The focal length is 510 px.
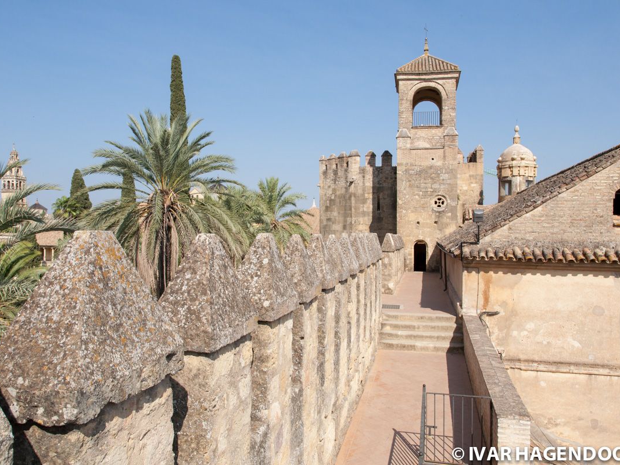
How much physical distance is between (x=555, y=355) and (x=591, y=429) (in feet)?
5.81

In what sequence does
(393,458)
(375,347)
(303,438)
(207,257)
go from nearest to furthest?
(207,257), (303,438), (393,458), (375,347)

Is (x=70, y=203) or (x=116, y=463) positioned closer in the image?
(x=116, y=463)

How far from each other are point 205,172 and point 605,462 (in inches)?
444

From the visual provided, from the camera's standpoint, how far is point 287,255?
466 centimetres

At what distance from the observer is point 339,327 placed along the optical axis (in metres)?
6.37

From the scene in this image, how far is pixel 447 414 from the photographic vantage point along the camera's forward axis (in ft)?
28.0

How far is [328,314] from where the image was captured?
18.3 feet

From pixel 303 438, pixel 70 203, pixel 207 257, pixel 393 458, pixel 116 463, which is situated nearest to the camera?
pixel 116 463

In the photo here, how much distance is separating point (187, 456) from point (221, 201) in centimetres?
1207

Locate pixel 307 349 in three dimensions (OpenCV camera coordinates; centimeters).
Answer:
(-3, 106, 463)

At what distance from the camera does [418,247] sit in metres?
32.1

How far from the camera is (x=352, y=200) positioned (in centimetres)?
3206

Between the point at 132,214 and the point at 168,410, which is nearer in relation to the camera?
the point at 168,410

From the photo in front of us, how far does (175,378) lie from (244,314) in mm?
558

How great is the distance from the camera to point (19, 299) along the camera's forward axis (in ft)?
23.4

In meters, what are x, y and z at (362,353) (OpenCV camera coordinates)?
(0.92, 2.12, 8.94)

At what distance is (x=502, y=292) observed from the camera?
462 inches

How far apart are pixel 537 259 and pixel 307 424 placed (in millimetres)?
8085

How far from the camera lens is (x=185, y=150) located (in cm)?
1240

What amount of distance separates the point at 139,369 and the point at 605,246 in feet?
38.1

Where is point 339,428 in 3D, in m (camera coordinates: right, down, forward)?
(0.37, 2.53, 6.59)
